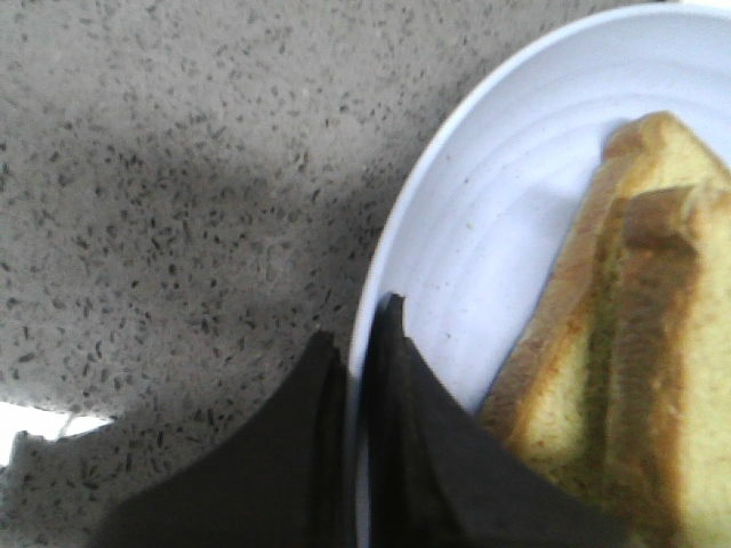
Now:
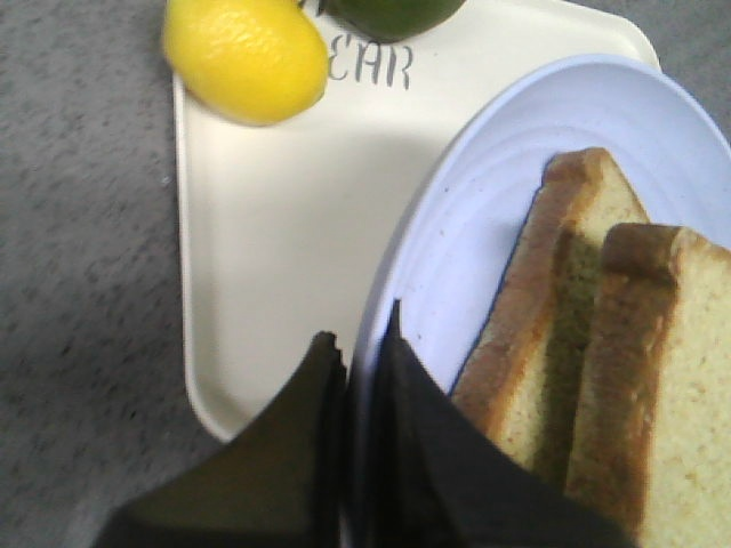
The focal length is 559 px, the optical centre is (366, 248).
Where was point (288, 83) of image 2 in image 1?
out of view
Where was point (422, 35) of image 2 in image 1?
out of view
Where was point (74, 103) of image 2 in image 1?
out of view
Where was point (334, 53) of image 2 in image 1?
out of view
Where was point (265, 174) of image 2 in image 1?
out of view
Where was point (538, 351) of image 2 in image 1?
moved
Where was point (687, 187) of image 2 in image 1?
out of view
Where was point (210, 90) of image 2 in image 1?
out of view
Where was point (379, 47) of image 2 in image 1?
out of view
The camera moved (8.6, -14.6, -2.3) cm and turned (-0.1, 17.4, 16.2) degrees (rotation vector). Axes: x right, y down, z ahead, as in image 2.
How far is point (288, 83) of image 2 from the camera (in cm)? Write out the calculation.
Match in image 1: out of view, so can't triangulate
Estimated depth ≈ 25.2 cm
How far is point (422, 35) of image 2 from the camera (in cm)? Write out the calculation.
Match in image 1: out of view, so can't triangulate
Estimated depth ≈ 35.5 cm
